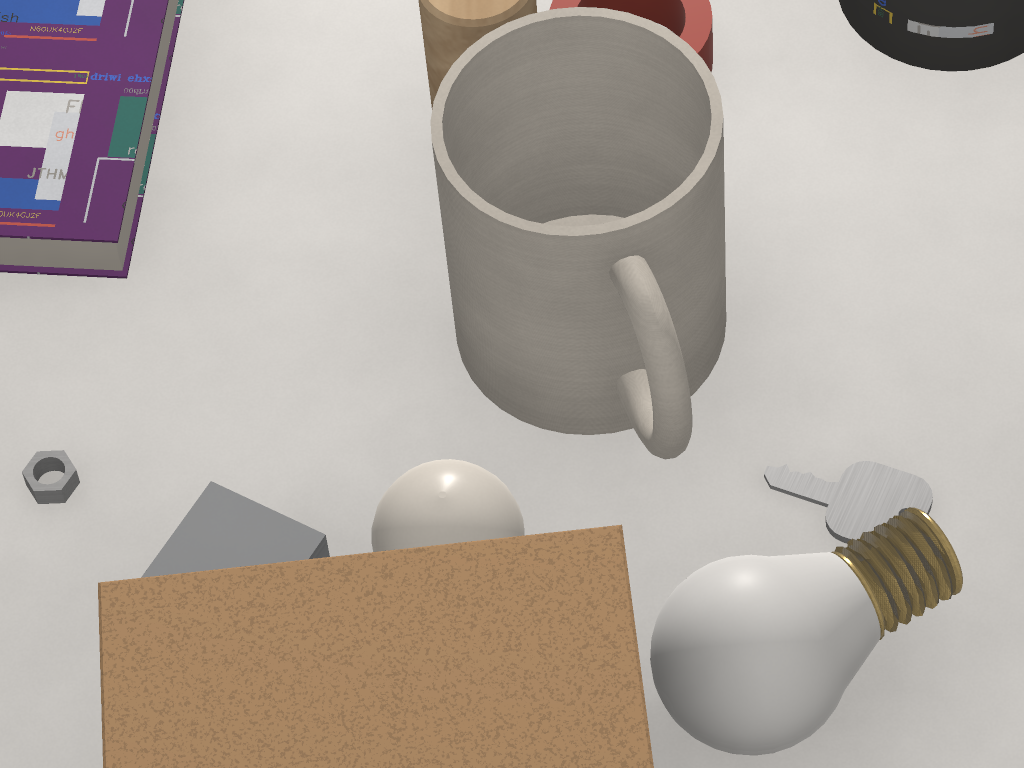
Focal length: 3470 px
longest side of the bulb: 8.0 centimetres
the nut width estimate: 1.4 centimetres
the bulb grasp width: 4.1 centimetres
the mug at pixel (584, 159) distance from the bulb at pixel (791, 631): 17.1 centimetres
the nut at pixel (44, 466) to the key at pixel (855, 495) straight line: 21.9 centimetres
